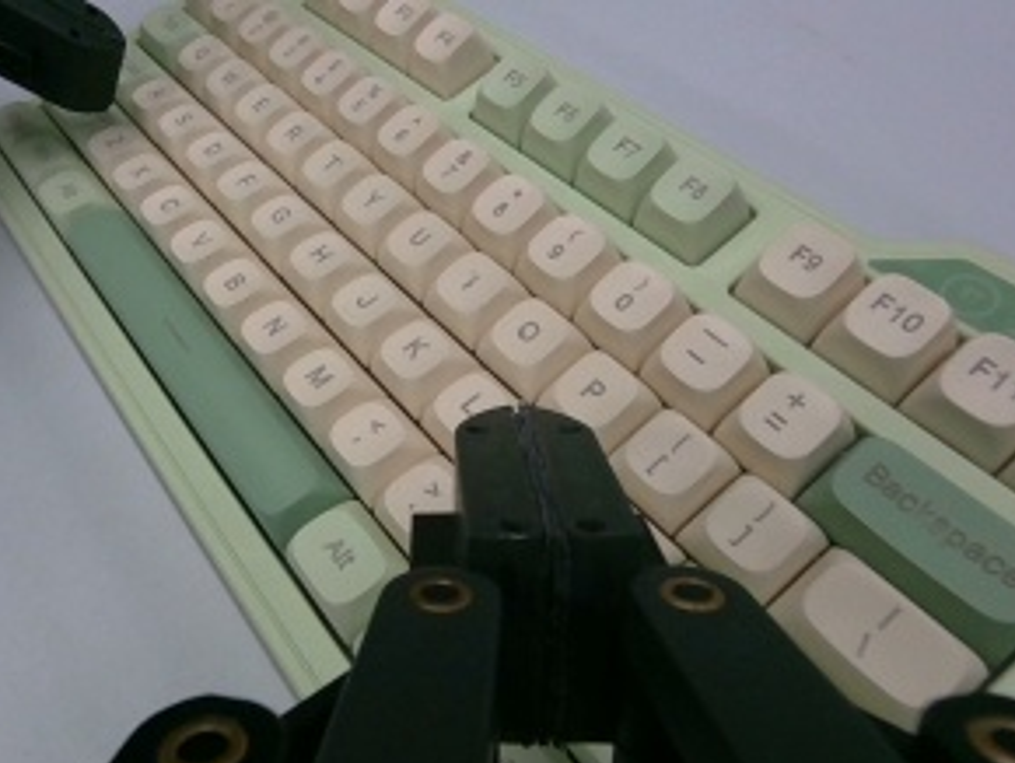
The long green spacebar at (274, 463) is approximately 18 mm in width.
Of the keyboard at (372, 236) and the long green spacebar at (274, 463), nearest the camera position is the long green spacebar.
